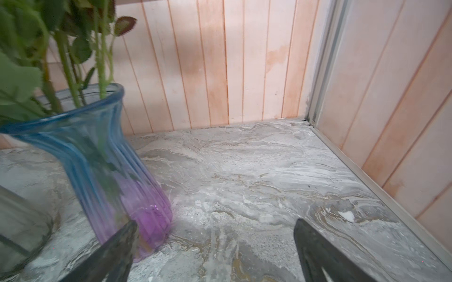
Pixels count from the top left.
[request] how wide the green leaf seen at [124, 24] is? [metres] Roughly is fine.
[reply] Roughly 0.02 m.
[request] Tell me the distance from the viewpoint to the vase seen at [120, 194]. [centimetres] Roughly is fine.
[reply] Roughly 19 cm.
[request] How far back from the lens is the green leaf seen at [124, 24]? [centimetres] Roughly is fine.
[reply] Roughly 17 cm.
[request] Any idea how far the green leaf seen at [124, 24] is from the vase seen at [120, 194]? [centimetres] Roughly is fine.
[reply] Roughly 18 cm.
